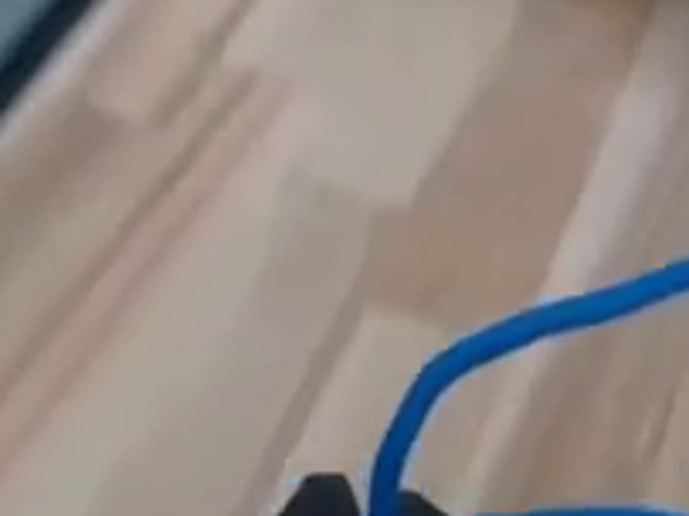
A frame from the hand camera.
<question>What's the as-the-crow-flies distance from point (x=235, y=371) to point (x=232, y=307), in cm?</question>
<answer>2.2</answer>
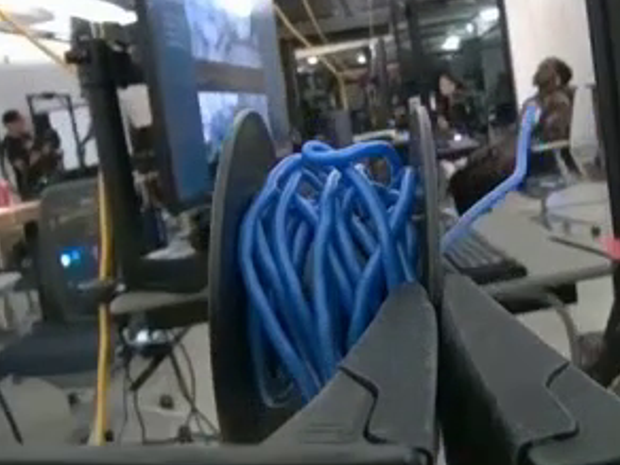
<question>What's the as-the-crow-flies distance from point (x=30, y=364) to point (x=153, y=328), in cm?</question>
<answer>187.2</answer>
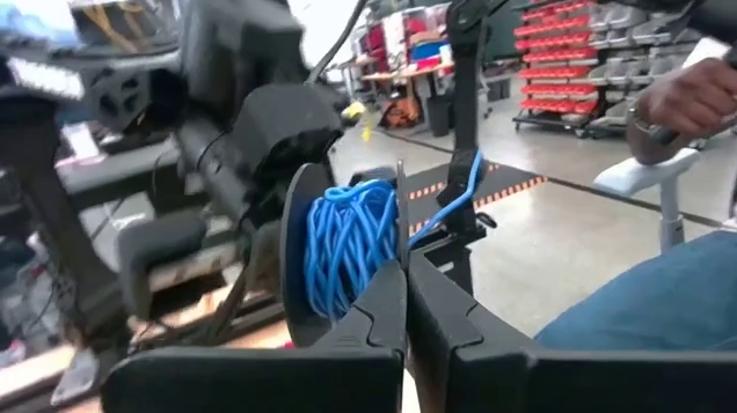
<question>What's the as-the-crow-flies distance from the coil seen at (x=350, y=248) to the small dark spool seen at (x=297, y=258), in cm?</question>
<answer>1.9</answer>
